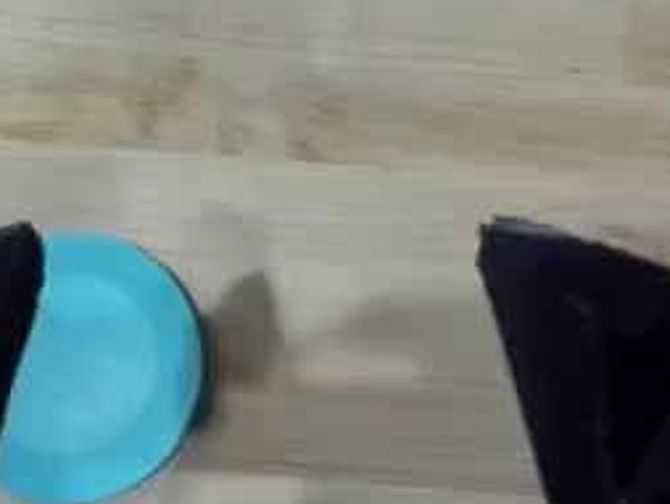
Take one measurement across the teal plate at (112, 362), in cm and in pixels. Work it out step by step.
Actual span ≈ 10.8 cm
Edge pixels: (79, 501), (136, 249)
Span in pixels = √((136 - 79)² + (501 - 249)²) = 258 px
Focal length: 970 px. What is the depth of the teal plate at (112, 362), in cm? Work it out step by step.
Depth = focal length × actual span / span in pixels = 970 × 10.8 / 258 = 40.6 cm
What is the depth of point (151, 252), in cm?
43.0
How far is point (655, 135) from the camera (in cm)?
43.1
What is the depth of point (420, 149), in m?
0.434
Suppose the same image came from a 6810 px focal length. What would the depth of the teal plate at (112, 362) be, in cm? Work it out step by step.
Depth = focal length × actual span / span in pixels = 6810 × 10.8 / 258 = 285.1 cm
